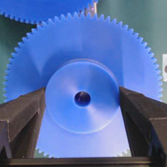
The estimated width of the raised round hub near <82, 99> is 5 cm.
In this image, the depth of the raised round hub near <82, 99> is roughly 15 cm.
